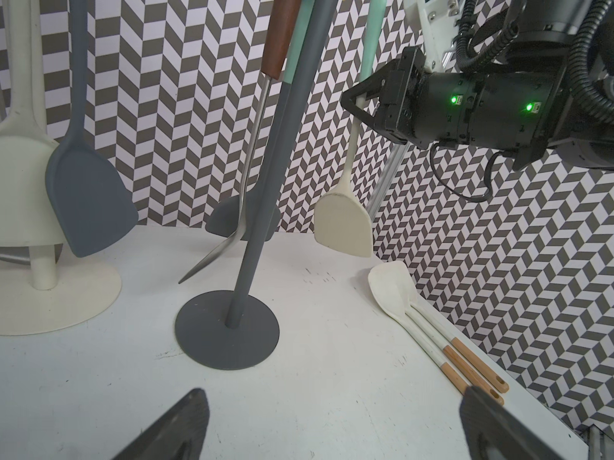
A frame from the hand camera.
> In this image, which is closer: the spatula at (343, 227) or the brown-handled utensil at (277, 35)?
the brown-handled utensil
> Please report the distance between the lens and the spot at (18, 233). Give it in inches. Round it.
10 inches
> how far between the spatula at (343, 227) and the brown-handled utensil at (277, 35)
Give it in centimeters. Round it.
22 centimeters
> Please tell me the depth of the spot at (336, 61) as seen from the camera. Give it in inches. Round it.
23 inches
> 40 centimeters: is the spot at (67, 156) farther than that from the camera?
nope
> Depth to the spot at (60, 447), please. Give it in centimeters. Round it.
21 centimeters
